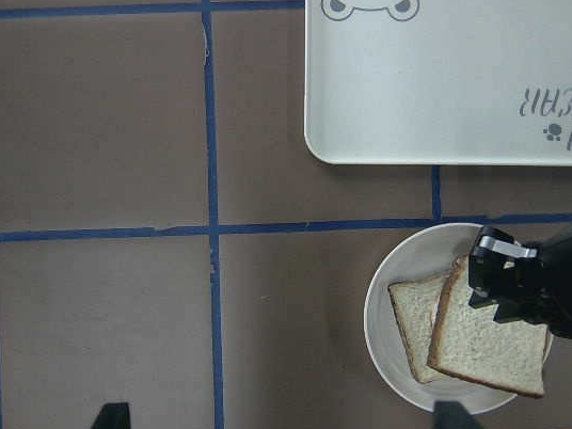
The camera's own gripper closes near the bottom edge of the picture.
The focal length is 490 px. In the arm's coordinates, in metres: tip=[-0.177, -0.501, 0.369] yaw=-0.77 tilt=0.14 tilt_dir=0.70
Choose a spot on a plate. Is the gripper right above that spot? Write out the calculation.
Plate: pixel (429, 252)
Going straight down, the gripper lands at: (249, 300)
Gap right in the picture ≈ 0.191 m
Gap up in the picture ≈ 0.047 m
Picture right, in the arm's axes = (cos(yaw), sin(yaw)) = (cos(-0.77), sin(-0.77)) = (0.718, -0.696)
Picture up, in the arm's axes = (-sin(yaw), cos(yaw)) = (0.696, 0.718)
Move = gap right × picture right + gap up × picture up = 0.191 × (0.718, -0.696) + 0.047 × (0.696, 0.718) = (0.170, -0.099) m
Goal = tip + move = (-0.177, -0.501) + (0.170, -0.099) = (-0.007, -0.600) m
Length of the move = √(0.170² + (-0.099)²) = 0.197 m
Lined up (within 0.02 m)? 0.197 ≥ 0.02, so no
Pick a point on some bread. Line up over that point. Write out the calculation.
Bread: pixel (474, 348)
Going straight down, the gripper lands at: (249, 300)
Gap right in the picture ≈ 0.215 m
Gap up in the picture ≈ -0.046 m
Picture right, in the arm's axes = (cos(yaw), sin(yaw)) = (cos(-0.77), sin(-0.77)) = (0.718, -0.696)
Picture up, in the arm's axes = (-sin(yaw), cos(yaw)) = (0.696, 0.718)
Move = gap right × picture right + gap up × picture up = 0.215 × (0.718, -0.696) + (-0.046) × (0.696, 0.718) = (0.122, -0.183) m
Goal = tip + move = (-0.177, -0.501) + (0.122, -0.183) = (-0.055, -0.684) m
Length of the move = √(0.122² + (-0.183)²) = 0.220 m
Lined up before the move (within 0.02 m)? 0.220 ≥ 0.02, so no
